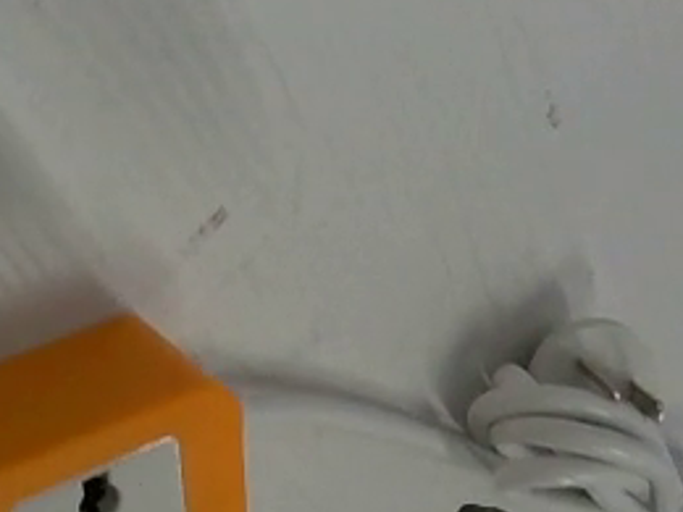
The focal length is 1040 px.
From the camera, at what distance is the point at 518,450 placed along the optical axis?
10.95 inches

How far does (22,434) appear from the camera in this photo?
0.164 metres

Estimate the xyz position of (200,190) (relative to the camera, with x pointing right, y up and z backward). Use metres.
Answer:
(-0.027, 0.012, -0.200)

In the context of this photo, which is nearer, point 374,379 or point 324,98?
point 324,98

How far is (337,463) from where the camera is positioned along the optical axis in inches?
10.21

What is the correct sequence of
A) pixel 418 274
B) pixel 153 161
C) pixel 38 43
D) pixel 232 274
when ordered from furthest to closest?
pixel 418 274 → pixel 232 274 → pixel 153 161 → pixel 38 43

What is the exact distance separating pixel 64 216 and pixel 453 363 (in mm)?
125

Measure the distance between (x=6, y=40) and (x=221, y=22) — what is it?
42mm

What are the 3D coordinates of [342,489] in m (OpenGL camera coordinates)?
(0.000, -0.060, -0.265)

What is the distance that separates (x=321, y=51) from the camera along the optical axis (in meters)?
0.208

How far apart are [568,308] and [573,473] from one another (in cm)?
4.9

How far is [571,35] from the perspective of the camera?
0.841 ft

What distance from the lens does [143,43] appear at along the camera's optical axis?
0.182 metres

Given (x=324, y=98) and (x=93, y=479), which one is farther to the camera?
(x=324, y=98)

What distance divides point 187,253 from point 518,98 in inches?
3.61

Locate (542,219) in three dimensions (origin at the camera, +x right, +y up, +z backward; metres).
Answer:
(0.050, 0.008, -0.275)

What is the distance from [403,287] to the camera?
0.250 meters

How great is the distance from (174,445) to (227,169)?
56mm

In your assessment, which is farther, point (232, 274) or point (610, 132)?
point (610, 132)

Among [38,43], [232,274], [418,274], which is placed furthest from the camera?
[418,274]

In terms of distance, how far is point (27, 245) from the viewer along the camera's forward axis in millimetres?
179

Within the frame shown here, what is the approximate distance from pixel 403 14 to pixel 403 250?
2.11 inches

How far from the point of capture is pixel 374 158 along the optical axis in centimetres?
22.8
